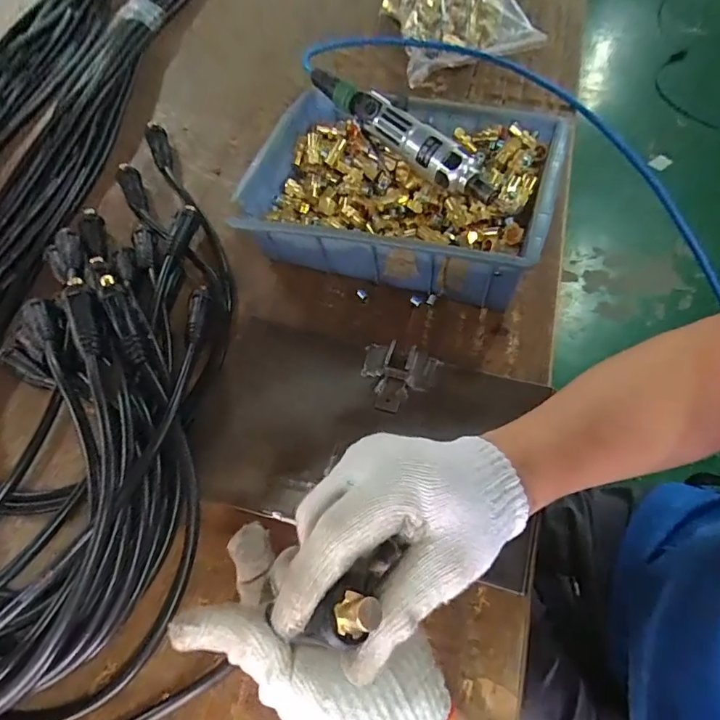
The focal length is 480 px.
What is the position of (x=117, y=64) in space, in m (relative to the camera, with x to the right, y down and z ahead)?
(-0.371, -0.452, 0.727)

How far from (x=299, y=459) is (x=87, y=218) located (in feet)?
1.336

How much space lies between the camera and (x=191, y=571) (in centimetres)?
38.1

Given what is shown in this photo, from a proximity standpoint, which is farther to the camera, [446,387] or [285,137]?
[285,137]

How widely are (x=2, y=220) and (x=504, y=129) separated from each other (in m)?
0.579

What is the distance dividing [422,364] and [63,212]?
0.471 metres

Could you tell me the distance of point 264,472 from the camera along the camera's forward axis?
1.305 feet

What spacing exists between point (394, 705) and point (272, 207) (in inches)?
17.74

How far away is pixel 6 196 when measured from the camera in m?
0.601

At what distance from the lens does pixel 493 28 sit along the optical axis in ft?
2.305

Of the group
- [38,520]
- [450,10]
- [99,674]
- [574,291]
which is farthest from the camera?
[574,291]

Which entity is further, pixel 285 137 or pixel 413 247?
pixel 285 137

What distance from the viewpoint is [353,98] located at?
50.2cm

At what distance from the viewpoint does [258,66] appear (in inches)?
27.93

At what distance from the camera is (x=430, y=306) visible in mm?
479

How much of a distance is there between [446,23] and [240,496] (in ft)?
2.270

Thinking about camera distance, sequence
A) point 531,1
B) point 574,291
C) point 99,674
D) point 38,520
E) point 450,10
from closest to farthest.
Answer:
1. point 99,674
2. point 38,520
3. point 450,10
4. point 531,1
5. point 574,291

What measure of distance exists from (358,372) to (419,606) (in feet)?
0.798

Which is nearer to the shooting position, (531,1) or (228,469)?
(228,469)

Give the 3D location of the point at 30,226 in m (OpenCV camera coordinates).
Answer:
(-0.386, -0.156, 0.557)

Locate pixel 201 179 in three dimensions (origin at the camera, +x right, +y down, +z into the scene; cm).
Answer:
(-20.5, -23.3, 61.5)

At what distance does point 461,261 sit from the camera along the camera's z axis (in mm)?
423

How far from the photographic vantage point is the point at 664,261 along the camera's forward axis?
4.679 ft
